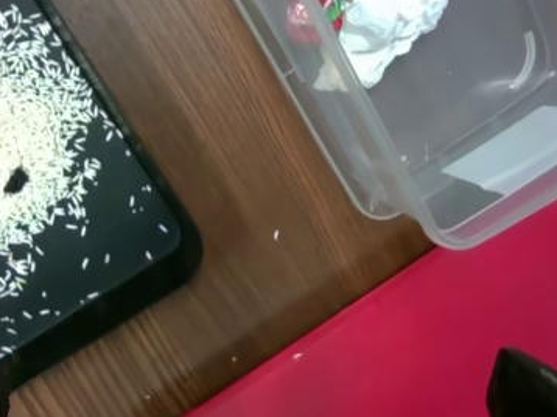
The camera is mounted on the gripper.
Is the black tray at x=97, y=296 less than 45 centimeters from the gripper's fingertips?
Yes.

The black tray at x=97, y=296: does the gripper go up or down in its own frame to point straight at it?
Down.

